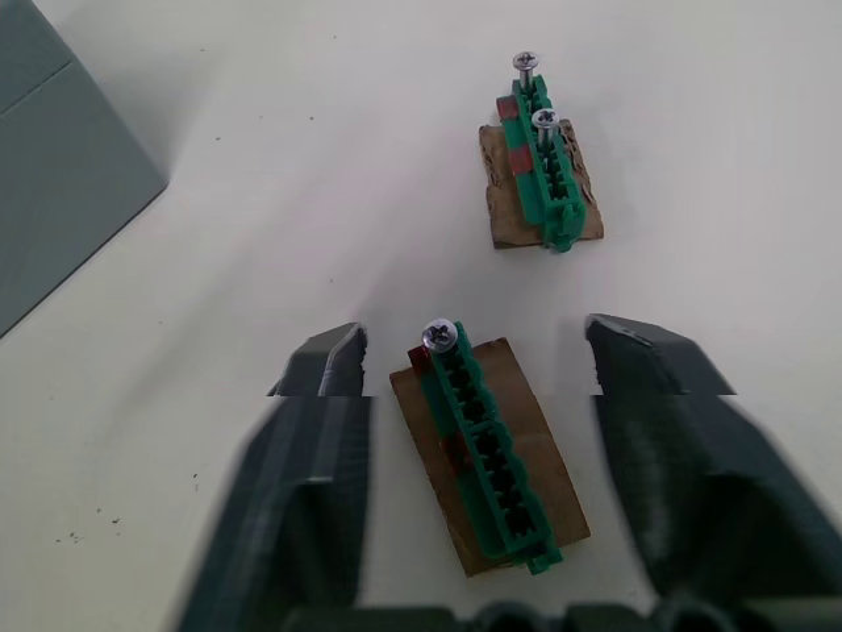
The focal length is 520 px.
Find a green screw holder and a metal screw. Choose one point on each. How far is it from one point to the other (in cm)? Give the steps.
Green screw holder: pixel (507, 512), depth ≈ 8.8 cm
Metal screw: pixel (440, 336), depth ≈ 9.9 cm
Difference in the image plane ≈ 3.2 cm
Depth difference = 9.9 - 8.8 = 1.1 cm
Total distance = sqrt(difference in the image plane^2 + depth difference^2) = sqrt(3.2^2 + 1.1^2) = 3.4 cm
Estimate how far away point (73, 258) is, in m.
0.14
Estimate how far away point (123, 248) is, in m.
0.14
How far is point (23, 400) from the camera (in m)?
0.12
